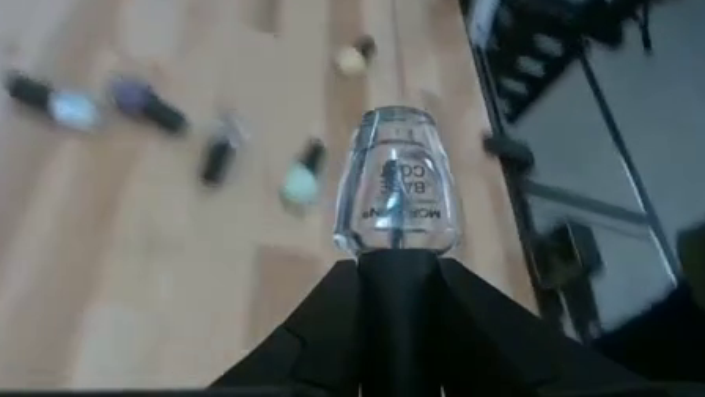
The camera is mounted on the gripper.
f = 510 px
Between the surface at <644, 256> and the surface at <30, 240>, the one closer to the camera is the surface at <30, 240>.
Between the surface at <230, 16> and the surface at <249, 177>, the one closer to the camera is the surface at <249, 177>.
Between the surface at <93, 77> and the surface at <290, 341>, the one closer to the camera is the surface at <290, 341>.
